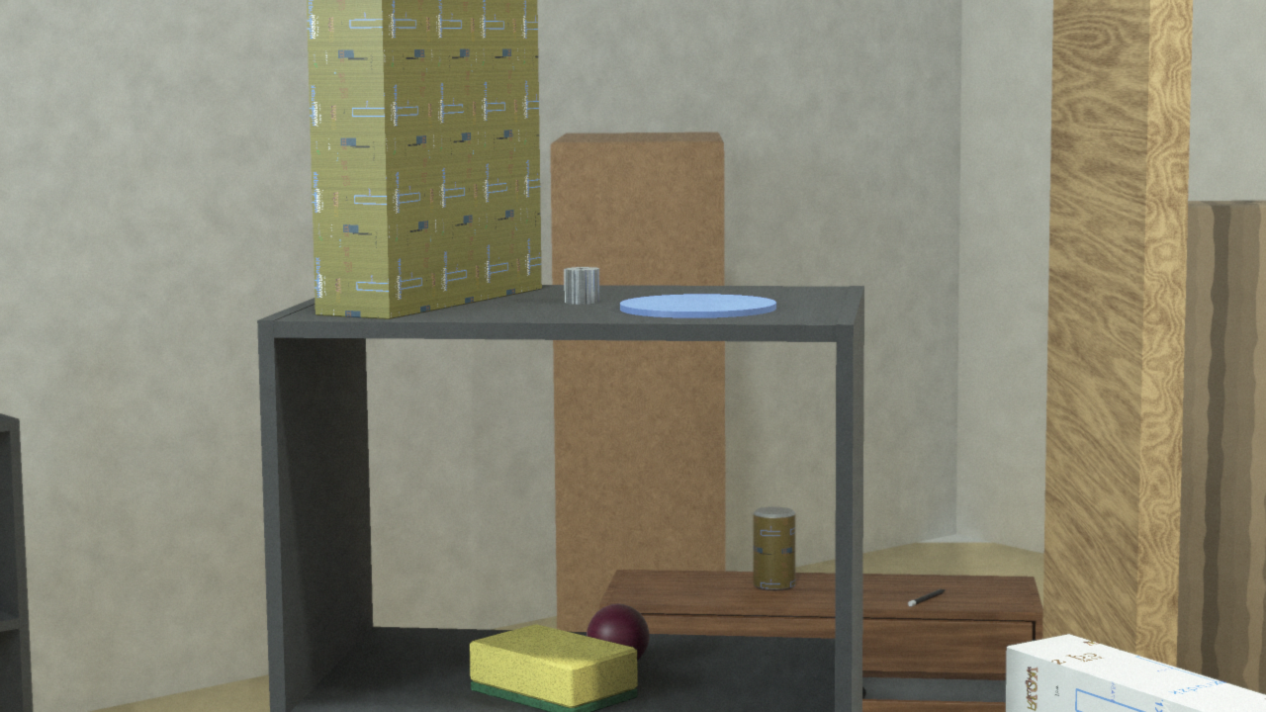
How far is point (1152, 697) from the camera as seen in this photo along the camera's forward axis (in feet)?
4.331

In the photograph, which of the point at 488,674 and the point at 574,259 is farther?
the point at 574,259

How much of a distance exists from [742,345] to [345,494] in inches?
156.94

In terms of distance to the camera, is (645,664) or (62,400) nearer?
(645,664)

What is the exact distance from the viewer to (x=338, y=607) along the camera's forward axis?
60.17 inches

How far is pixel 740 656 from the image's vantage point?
1535 mm

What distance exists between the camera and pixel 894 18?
571.6 centimetres

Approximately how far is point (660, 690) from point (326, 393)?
300 millimetres

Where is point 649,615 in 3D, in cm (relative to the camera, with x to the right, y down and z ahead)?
(2.5, 39.5, 336.7)

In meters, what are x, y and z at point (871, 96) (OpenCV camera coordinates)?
(0.614, -0.668, 5.693)

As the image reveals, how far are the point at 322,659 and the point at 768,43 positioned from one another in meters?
4.120

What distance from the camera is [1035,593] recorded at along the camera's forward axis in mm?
3419

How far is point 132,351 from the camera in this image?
4.469 m

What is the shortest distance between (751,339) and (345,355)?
0.342m

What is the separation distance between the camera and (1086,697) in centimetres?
136.9

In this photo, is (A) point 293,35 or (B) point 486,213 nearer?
(B) point 486,213

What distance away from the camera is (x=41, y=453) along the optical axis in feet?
14.335
